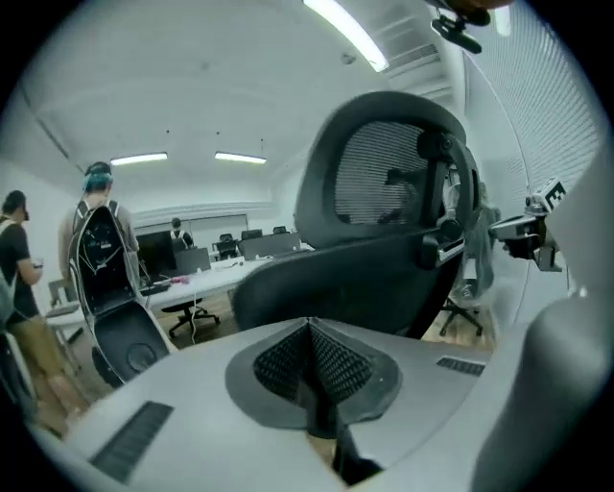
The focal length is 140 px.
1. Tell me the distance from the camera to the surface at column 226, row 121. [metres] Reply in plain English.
In this image, the depth of the surface at column 226, row 121 is roughly 2.19 metres.
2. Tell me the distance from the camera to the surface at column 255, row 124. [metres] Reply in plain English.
In this image, the depth of the surface at column 255, row 124 is roughly 2.49 metres.
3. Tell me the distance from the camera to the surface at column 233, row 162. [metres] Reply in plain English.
In this image, the depth of the surface at column 233, row 162 is roughly 3.77 metres.
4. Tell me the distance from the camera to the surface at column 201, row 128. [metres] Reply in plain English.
In this image, the depth of the surface at column 201, row 128 is roughly 2.13 metres.
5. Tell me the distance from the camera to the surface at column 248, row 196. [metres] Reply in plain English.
In this image, the depth of the surface at column 248, row 196 is roughly 4.31 metres.
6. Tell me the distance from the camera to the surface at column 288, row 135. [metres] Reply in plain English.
In this image, the depth of the surface at column 288, row 135 is roughly 3.03 metres.
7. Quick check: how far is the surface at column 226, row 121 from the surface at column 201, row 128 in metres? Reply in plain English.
The surface at column 226, row 121 and the surface at column 201, row 128 sit about 0.57 metres from each other.
